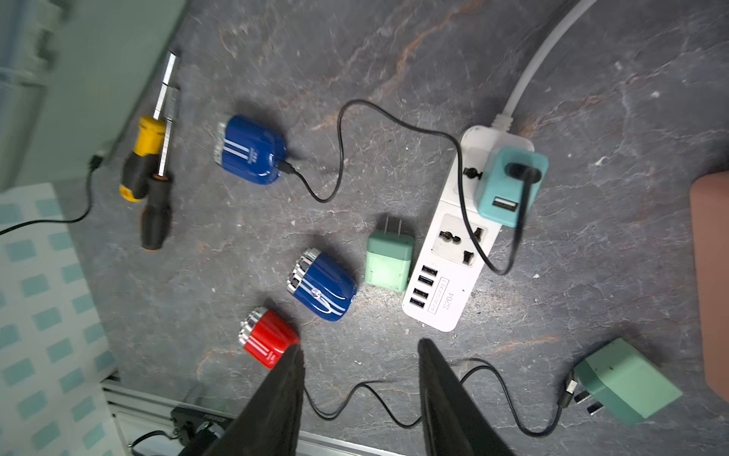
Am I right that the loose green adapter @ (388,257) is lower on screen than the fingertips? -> no
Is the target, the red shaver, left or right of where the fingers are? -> left
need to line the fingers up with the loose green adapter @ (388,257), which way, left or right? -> right
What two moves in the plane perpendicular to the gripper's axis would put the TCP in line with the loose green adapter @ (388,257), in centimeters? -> 2.6 centimetres right / 4.3 centimetres down
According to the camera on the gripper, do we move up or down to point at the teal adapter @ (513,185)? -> up
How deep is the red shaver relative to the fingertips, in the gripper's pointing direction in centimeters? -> 14.6 centimetres
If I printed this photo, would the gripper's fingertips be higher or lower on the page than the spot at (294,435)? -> higher
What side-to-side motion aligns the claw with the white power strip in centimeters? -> 7.8 centimetres right
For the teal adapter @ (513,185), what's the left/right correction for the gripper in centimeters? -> 8.7 centimetres right
